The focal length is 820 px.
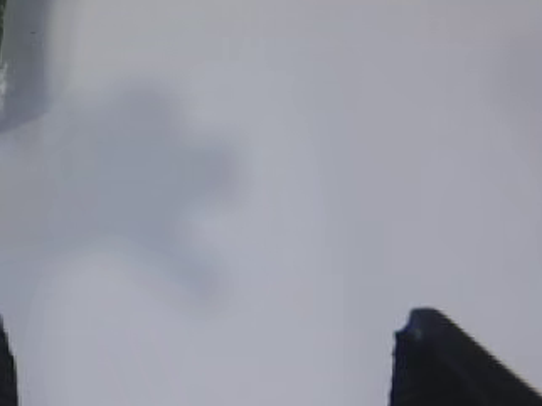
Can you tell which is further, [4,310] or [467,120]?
[467,120]

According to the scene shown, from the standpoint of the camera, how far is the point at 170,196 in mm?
343

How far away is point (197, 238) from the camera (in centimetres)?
34.2

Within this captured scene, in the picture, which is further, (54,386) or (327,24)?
(327,24)

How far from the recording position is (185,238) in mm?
342

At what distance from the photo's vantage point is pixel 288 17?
35.9cm

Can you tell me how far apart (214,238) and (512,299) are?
12.8cm

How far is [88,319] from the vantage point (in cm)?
33.2

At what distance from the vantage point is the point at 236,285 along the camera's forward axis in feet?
1.124

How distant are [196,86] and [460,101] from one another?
0.115 metres

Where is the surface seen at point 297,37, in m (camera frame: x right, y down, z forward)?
(0.011, -0.072, 0.358)

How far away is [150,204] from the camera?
1.119ft

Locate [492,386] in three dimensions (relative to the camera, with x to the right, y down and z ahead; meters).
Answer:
(0.025, 0.020, 0.096)

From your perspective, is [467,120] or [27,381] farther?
[467,120]

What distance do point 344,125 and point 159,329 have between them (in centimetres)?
11.6

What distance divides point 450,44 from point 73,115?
0.167 metres

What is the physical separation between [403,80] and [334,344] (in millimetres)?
117

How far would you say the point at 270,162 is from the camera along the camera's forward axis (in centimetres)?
35.0

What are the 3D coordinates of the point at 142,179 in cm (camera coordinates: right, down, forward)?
(-5.4, -1.0, 34.2)

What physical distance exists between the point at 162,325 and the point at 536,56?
20.1 centimetres

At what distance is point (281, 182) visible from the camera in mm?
350
